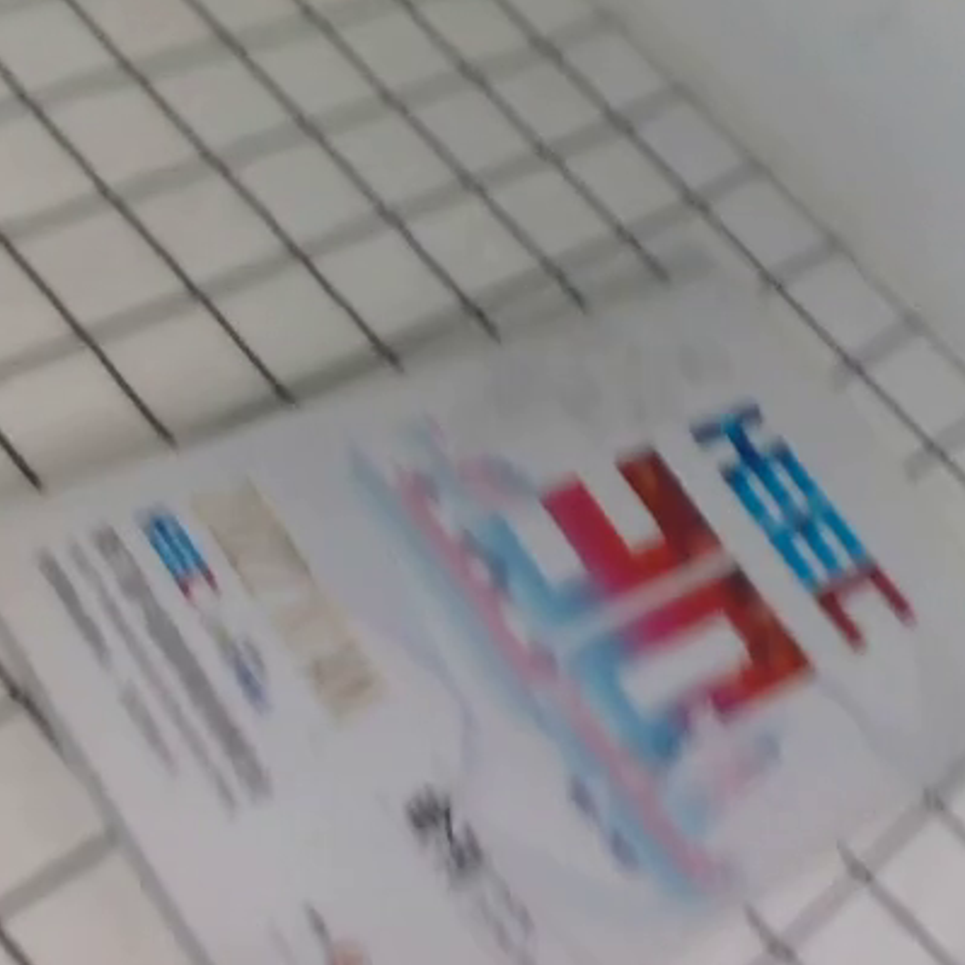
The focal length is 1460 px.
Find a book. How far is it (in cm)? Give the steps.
Location: (458, 678)
Opposite edges: (372, 386), (696, 930)
Size in the image = √((696 - 372)² + (930 - 386)²) = 633 px
Actual size ≈ 19.7 cm
Distance from the camera = focal length · actual size / size in the image = 1460 · 19.7 / 633 = 45.4 cm
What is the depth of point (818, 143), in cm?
57.9
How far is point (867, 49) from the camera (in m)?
0.548
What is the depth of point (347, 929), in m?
0.381
